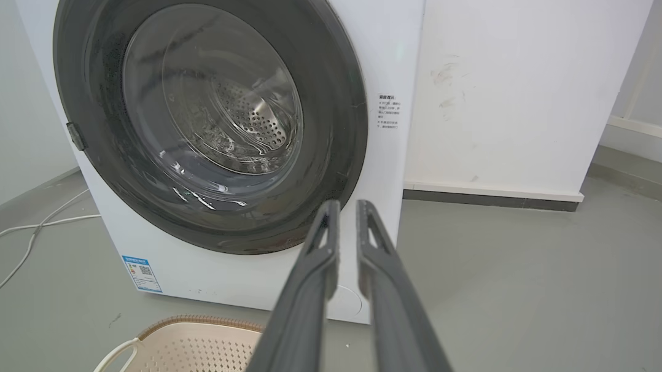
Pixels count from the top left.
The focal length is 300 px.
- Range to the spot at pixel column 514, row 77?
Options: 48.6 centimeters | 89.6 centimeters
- 89.6 centimeters
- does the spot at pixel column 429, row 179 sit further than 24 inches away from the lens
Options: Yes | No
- Yes
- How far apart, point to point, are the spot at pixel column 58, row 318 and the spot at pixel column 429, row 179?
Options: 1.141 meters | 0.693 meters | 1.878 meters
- 1.141 meters
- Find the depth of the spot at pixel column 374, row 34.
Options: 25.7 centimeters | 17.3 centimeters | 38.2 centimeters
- 38.2 centimeters
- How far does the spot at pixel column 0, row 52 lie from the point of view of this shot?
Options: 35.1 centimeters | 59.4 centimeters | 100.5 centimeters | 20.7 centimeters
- 100.5 centimeters
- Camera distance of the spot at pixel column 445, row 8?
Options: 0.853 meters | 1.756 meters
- 0.853 meters
